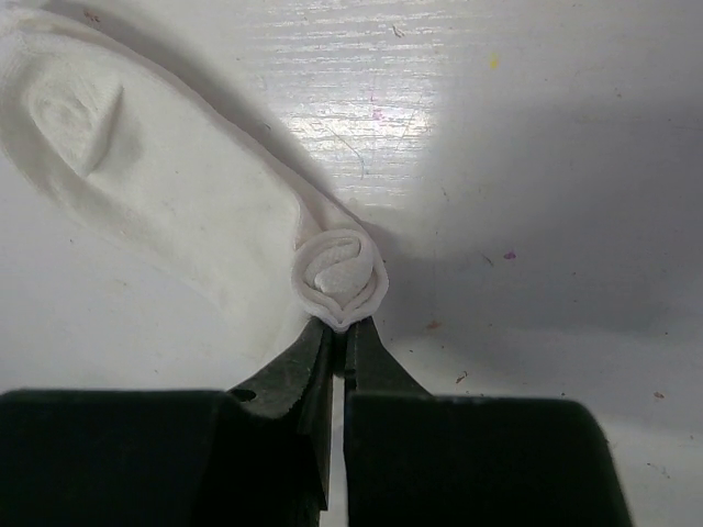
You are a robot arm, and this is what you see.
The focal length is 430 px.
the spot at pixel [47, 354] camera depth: 33.4 cm
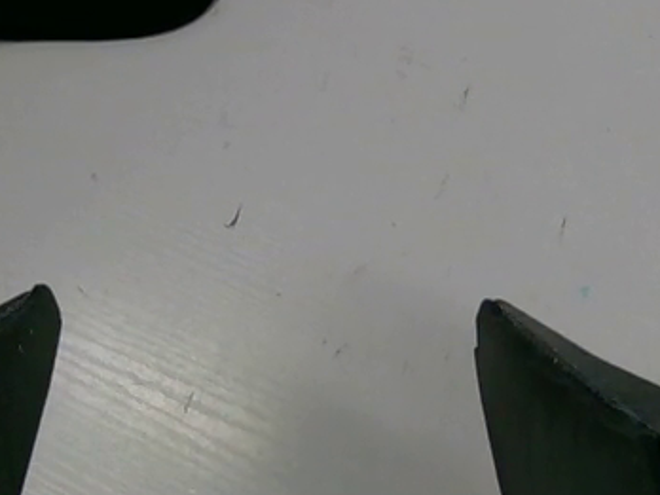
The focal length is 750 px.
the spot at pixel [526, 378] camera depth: 11.8 cm
